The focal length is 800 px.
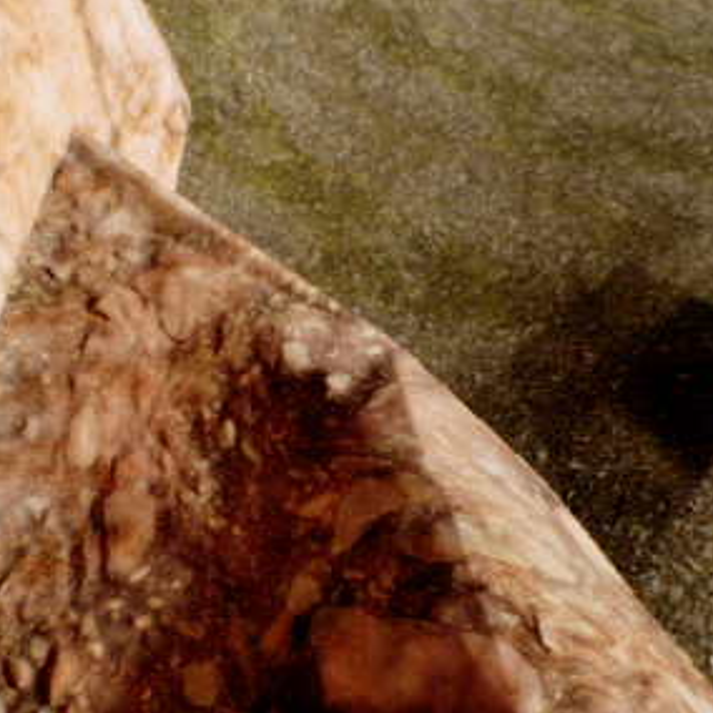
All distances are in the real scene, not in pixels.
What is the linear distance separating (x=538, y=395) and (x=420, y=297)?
73.5 inches

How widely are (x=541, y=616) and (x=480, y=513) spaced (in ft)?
2.38

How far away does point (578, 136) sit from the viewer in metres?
10.7

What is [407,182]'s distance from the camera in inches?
378

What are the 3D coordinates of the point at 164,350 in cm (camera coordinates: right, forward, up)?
(-140, 585, 1)

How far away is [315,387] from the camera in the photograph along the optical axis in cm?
565

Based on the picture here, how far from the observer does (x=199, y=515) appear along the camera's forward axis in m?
5.09

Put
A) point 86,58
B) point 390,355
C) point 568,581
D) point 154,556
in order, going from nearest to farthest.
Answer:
point 568,581 < point 154,556 < point 390,355 < point 86,58

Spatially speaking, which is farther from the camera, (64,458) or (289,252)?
(289,252)

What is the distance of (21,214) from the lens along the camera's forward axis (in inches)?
243

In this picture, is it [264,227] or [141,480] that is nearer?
[141,480]

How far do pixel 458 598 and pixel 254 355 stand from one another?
102 inches

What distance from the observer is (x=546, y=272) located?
832cm

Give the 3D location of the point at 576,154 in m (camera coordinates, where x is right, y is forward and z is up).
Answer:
(2.69, 10.28, 2.40)

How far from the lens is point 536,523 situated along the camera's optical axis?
476cm

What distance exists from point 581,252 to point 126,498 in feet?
17.9

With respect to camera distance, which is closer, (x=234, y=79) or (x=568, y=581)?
(x=568, y=581)

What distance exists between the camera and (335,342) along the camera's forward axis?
19.4 ft

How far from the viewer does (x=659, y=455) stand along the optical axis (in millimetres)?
5913

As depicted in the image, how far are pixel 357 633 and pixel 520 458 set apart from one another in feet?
7.76

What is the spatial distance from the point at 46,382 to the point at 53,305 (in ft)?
2.16

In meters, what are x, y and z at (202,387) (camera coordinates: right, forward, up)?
(-1.09, 5.66, -0.25)

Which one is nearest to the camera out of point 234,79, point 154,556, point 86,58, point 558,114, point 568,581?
point 568,581
